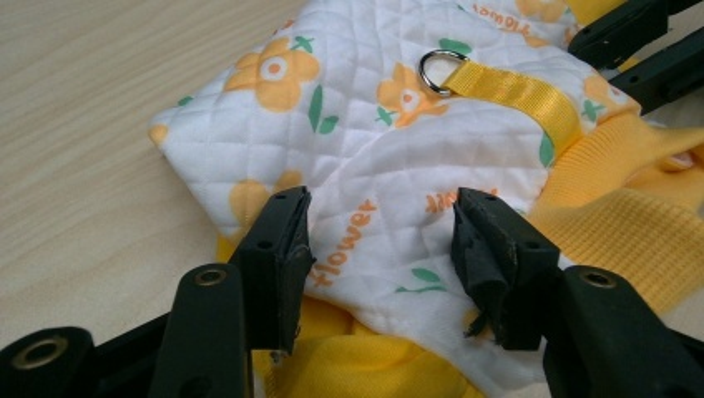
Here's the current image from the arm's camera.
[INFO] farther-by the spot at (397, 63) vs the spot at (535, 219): 2.5 cm
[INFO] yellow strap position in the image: (512, 88)
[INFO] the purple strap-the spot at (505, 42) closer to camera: not in frame
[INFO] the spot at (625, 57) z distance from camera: 17.1 cm
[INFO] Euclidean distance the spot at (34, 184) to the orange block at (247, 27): orange block not visible
